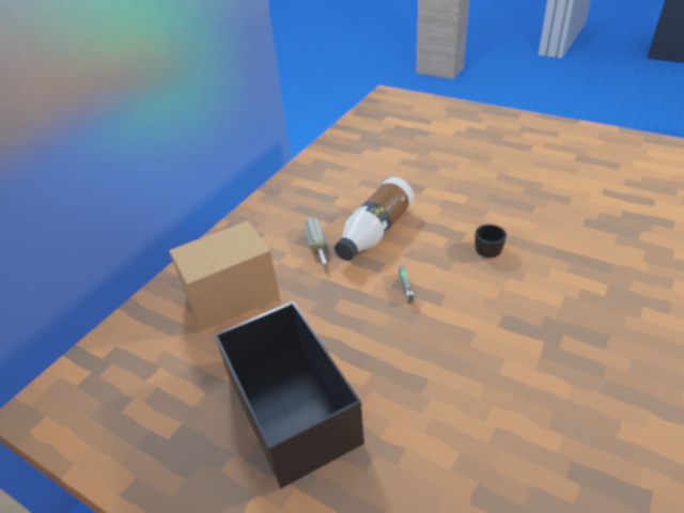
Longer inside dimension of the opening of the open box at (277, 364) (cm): 14.4 cm
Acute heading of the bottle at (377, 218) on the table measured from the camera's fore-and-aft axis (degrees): 36 deg
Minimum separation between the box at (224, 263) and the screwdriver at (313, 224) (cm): 7.1 cm
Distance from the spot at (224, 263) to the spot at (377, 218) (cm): 22.1 cm
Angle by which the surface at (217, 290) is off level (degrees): 90 deg
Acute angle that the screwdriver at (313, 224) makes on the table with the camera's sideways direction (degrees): 77 deg
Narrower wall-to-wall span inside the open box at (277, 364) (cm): 8.7 cm
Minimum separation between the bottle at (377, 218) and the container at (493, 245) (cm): 10.9 cm
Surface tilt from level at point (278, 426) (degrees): 0 deg
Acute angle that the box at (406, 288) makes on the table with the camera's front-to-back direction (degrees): 3 deg
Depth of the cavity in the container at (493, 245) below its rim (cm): 2.4 cm
